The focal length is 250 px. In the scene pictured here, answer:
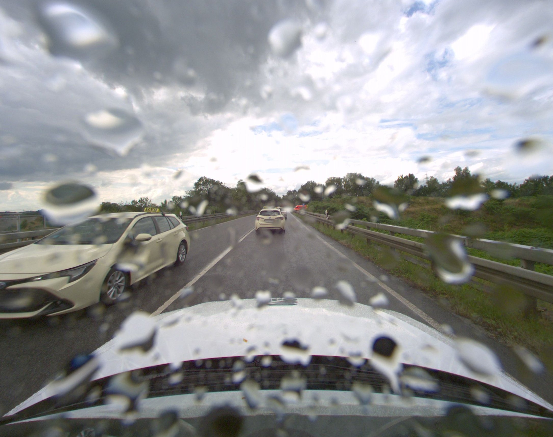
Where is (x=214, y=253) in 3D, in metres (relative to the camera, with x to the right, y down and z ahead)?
(-2.07, 1.14, 8.22)

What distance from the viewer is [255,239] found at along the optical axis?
38.6ft

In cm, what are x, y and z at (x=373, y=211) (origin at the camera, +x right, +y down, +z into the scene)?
(1698, -116, 4361)

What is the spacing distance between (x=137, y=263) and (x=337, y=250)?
615 centimetres

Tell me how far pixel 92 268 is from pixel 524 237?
66.5m

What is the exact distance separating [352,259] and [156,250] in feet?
16.9

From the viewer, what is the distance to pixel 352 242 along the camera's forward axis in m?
9.72

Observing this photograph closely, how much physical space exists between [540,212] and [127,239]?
85443 millimetres

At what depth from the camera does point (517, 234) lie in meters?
48.7

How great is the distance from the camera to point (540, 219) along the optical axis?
5931 cm

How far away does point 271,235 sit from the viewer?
530 inches

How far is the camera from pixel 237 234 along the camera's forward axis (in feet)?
46.1

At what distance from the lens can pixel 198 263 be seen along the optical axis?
22.2 ft

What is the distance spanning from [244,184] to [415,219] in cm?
4528

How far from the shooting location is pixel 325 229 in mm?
14572

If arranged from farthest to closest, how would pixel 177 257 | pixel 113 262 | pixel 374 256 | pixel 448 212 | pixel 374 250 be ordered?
pixel 448 212 > pixel 374 250 > pixel 374 256 > pixel 177 257 > pixel 113 262

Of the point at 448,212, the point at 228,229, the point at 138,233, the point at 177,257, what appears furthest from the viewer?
the point at 448,212

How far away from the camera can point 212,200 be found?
77683 mm

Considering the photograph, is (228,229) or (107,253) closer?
(107,253)

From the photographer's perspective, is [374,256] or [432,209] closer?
[374,256]

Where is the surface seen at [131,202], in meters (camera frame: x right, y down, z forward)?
(-42.51, -4.48, 71.78)

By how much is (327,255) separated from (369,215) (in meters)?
37.3

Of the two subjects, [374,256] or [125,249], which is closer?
[125,249]
